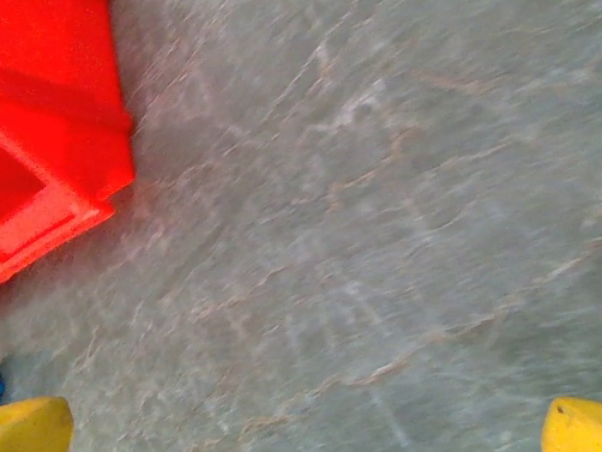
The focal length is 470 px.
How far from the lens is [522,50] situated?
0.145 metres

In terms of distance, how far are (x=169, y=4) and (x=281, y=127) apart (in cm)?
11.1

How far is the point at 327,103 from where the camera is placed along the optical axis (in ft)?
0.620

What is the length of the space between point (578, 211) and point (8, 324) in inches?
15.20

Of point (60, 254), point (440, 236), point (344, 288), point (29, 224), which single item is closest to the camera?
point (440, 236)

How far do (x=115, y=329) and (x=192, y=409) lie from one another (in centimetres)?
7.6

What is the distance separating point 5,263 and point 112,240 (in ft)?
0.222

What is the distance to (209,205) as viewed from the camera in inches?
8.96

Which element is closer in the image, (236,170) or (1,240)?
(236,170)

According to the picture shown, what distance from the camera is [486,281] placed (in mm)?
148

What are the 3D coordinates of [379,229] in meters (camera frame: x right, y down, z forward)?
(0.029, 0.001, 0.172)

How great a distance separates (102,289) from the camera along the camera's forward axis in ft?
0.921

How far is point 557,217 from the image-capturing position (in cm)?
13.7

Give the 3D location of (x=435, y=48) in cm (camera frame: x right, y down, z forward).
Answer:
(4.7, -6.1, 16.3)

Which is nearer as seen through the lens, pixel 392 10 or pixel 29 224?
pixel 392 10

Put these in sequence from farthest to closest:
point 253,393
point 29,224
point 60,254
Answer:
point 60,254 → point 29,224 → point 253,393

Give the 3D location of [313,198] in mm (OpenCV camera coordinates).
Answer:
(5, -11, 191)

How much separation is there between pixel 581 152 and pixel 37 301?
0.340 m

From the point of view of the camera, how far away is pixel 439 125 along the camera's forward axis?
0.526ft

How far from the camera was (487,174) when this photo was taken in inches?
5.89

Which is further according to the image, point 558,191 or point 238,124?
point 238,124

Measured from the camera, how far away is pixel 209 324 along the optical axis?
22.3cm
